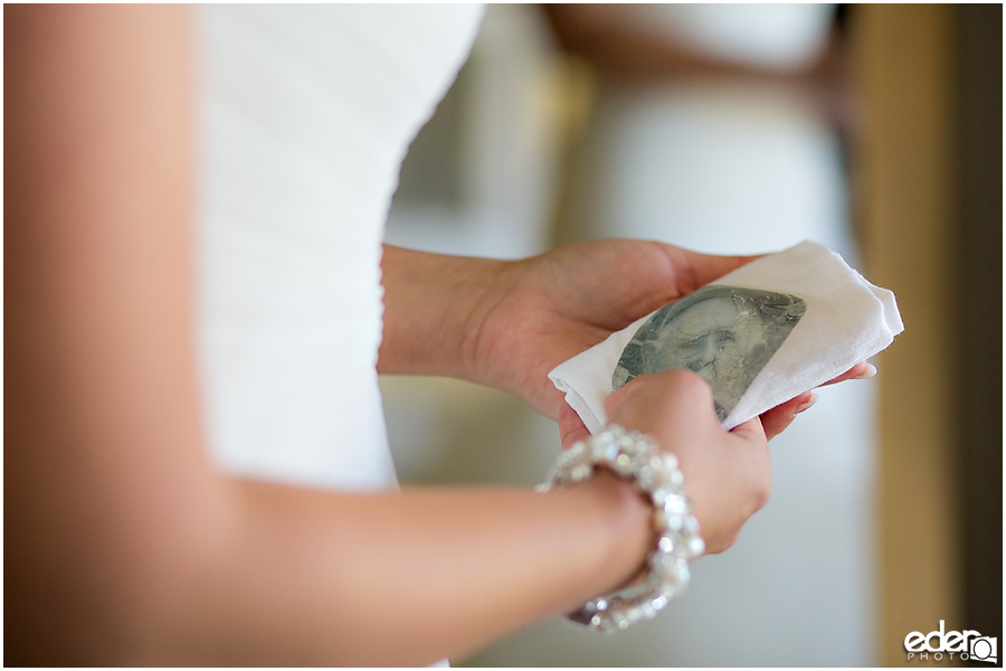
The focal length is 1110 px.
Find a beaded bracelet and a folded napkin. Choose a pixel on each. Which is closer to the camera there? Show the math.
Beaded bracelet: at (665, 522), depth ≈ 38.0 cm
Folded napkin: at (747, 336), depth ≈ 48.1 cm
Compare the depths: 38.0 < 48.1
Closer: beaded bracelet
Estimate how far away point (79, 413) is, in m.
0.297
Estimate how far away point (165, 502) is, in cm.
30.3
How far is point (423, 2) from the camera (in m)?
0.461
